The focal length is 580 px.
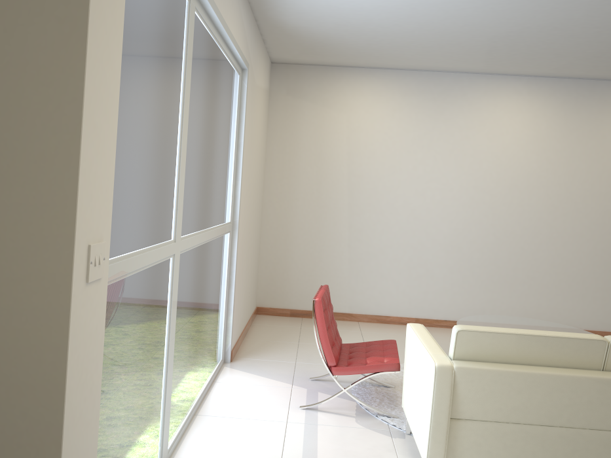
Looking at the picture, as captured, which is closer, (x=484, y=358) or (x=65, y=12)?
(x=65, y=12)

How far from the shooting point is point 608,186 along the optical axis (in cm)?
719

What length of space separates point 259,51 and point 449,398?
4.10 m

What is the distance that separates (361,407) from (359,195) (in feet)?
11.0

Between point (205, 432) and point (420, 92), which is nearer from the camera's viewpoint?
point (205, 432)

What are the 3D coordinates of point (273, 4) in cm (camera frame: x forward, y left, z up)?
(492, 28, 195)

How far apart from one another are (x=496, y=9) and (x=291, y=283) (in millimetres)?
4034

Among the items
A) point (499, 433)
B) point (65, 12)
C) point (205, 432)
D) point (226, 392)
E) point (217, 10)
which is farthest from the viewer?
point (226, 392)

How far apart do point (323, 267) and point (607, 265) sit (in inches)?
137

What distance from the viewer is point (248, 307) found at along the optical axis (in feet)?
21.3

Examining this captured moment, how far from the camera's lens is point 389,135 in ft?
23.7

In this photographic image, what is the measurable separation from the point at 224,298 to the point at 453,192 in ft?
11.4

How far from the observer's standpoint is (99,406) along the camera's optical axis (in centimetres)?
178

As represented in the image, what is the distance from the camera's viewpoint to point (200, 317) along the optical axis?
4.10 meters

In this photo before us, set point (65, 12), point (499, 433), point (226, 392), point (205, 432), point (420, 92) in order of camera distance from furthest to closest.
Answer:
point (420, 92) → point (226, 392) → point (205, 432) → point (499, 433) → point (65, 12)

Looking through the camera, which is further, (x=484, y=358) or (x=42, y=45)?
(x=484, y=358)

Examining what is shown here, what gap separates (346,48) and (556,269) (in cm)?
376

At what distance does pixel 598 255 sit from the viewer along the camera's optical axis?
7.24 meters

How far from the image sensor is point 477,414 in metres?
3.10

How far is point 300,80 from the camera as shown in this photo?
7.20 metres

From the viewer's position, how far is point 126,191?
91.8 inches

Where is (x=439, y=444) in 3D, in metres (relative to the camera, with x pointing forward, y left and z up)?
(3.11, -0.70, -1.12)

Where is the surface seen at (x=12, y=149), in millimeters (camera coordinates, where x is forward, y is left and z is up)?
(1485, 762, 207)
